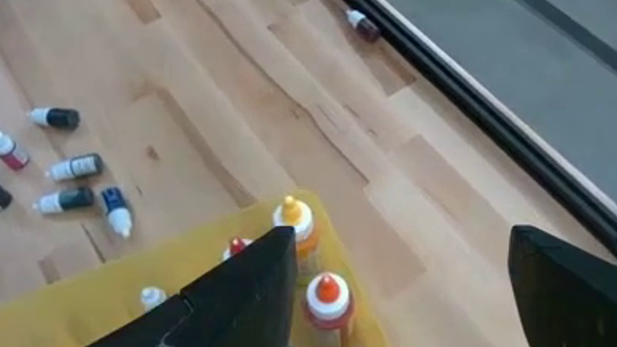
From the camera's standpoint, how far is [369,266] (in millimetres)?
444

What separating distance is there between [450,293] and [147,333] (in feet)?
1.298

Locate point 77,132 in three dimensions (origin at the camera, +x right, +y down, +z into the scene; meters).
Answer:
(-0.227, -0.040, 0.536)

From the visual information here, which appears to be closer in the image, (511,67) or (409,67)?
(409,67)

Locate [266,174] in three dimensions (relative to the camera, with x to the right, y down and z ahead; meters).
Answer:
(-0.038, 0.001, 0.498)

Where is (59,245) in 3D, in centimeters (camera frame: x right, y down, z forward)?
(-21.4, 6.3, 47.5)

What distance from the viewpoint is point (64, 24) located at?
0.616m

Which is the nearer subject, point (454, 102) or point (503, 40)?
point (454, 102)

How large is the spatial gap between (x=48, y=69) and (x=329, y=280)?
0.421 metres

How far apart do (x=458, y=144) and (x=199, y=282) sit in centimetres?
45.3

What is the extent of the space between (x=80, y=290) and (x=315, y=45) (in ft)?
1.100

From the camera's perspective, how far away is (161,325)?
0.068 m

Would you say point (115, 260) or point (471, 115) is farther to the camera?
point (471, 115)

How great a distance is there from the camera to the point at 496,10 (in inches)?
70.35

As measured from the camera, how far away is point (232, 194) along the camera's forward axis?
0.489 metres

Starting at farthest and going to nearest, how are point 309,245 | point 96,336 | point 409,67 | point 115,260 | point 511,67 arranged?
point 511,67
point 409,67
point 115,260
point 96,336
point 309,245

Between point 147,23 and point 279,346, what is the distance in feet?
1.924

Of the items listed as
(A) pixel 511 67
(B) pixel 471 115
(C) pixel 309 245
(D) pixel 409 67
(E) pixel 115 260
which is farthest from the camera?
(A) pixel 511 67

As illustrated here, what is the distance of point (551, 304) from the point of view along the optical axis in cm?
8.7

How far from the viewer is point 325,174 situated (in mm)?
493

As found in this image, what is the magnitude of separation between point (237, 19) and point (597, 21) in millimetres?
1633

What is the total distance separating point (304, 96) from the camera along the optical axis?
1.779 feet

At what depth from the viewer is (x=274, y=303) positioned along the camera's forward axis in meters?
0.084
